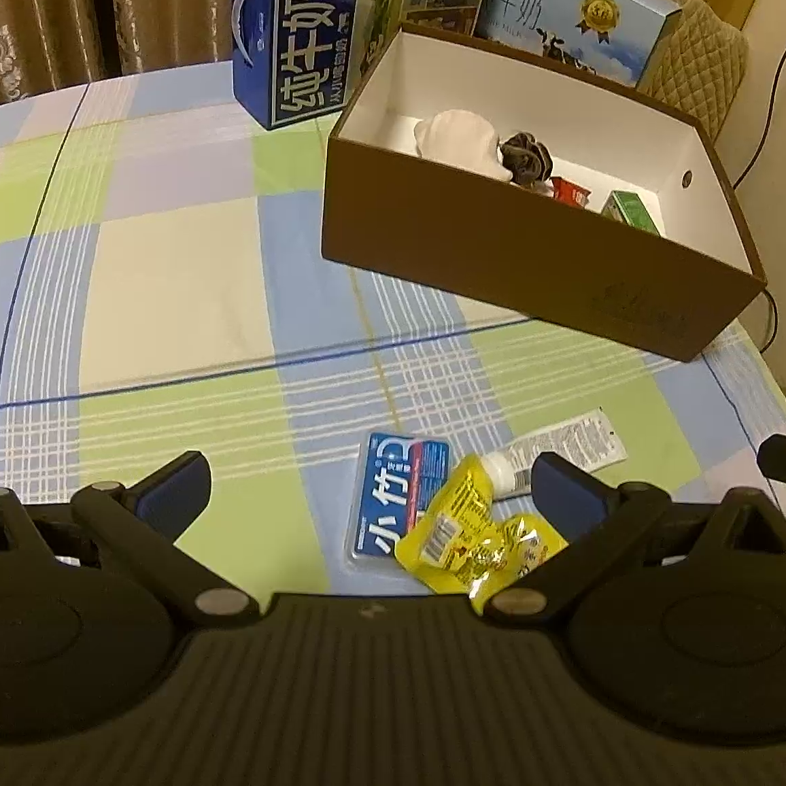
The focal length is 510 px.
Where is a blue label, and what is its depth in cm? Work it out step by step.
Position in the image: (404, 471)
Edges: (360, 492), (429, 502)
Size in the image = √((429 − 360)² + (502 − 492)²) = 70 px
True size ≈ 3.9 cm
Distance = focal length × true size ÷ size in the image = 510 × 3.9 ÷ 70 = 28.4 cm
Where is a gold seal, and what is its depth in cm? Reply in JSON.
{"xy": [597, 11], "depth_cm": 44.9}
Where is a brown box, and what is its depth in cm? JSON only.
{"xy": [472, 234], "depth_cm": 34.3}
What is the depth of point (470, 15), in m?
0.513
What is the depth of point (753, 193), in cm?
75.7
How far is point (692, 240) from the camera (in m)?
0.425
